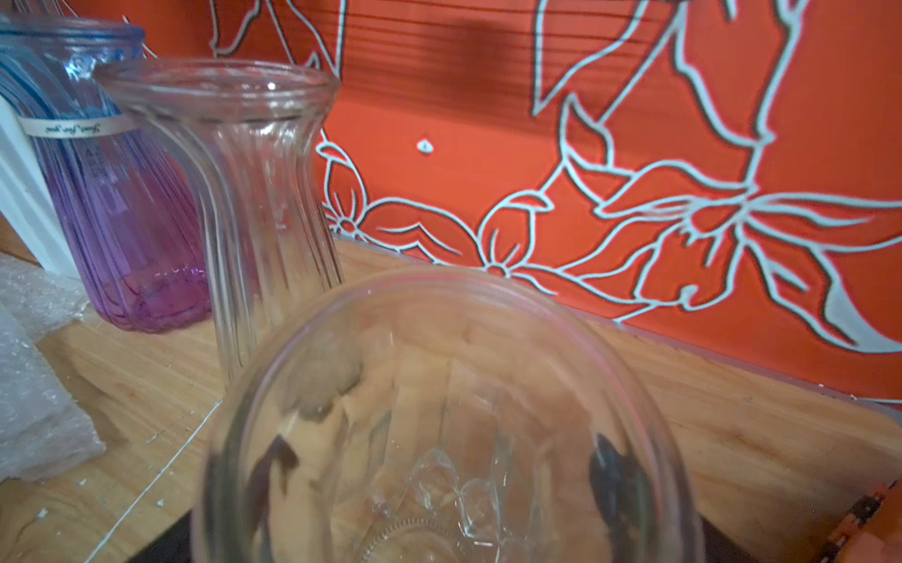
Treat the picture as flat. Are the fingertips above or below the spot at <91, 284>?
The fingertips appear below the spot at <91, 284> in the picture.

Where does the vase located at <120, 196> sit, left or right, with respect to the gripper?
It's left for the vase located at <120, 196>.

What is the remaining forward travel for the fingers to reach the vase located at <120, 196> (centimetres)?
Looks like 19.4 centimeters.

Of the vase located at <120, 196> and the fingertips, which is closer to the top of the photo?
The vase located at <120, 196> is nearer the top of the photo than the fingertips.

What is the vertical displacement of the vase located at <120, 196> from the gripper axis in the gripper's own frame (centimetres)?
Approximately 2.6 centimeters up.

